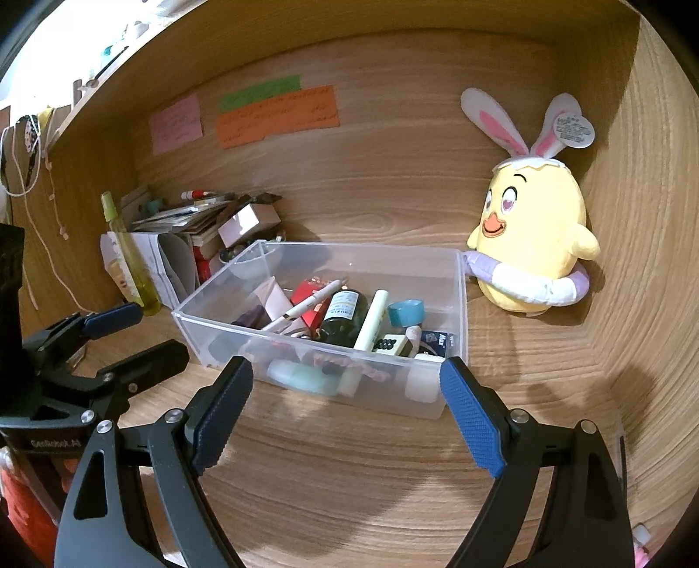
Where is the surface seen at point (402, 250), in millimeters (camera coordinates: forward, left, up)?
(284, -62, 43)

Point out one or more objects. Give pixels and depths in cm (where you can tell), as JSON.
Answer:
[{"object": "yellow-green spray bottle", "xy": [131, 258], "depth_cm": 32.4}, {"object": "clear plastic bin", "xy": [459, 306]}, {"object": "teal tape roll", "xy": [406, 313], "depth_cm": 26.5}, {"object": "white pen", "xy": [306, 306], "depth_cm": 27.2}, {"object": "dark green bottle", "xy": [343, 317], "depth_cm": 24.6}, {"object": "pale tube", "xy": [371, 321], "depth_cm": 24.2}]

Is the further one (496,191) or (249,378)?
(496,191)

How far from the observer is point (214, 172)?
400mm

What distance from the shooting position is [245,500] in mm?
145

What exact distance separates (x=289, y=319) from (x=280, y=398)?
0.253 feet

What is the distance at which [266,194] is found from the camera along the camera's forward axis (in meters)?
0.37

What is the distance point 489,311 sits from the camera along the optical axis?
286 mm

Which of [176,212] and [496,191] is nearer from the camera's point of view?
[496,191]

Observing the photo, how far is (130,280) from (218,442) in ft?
1.32

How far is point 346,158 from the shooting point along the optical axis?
1.144 ft

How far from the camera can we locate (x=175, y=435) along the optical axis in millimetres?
60

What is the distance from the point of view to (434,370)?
0.15m

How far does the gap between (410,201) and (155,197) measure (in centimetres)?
50.9

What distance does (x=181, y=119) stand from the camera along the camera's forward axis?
0.35 meters

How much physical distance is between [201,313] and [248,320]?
0.187 feet

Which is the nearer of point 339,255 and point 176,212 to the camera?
point 339,255

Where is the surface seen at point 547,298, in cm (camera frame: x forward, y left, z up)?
(19.0, -17.9, -0.7)
